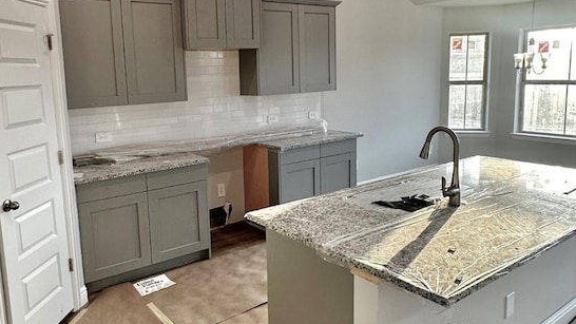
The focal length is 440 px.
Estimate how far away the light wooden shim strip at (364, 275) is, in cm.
159.0
